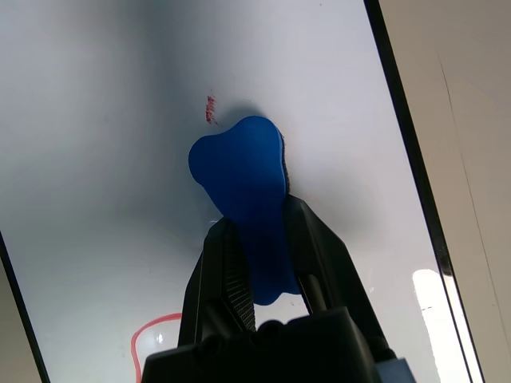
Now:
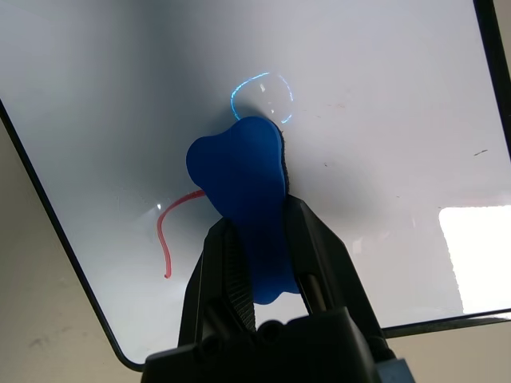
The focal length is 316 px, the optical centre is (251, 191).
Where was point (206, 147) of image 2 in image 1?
moved
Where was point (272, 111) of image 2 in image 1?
moved
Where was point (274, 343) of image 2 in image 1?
on the gripper
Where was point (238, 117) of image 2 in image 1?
moved
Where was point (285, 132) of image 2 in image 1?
moved
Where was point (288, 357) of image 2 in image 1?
on the gripper
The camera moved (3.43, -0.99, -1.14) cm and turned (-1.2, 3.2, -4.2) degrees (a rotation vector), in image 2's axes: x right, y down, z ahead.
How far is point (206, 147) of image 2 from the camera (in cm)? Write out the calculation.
Match in image 1: it moved, so can't triangulate
Depth ≈ 13.3 cm
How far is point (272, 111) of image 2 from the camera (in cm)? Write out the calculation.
Match in image 1: it moved, so can't triangulate
Depth ≈ 14.4 cm
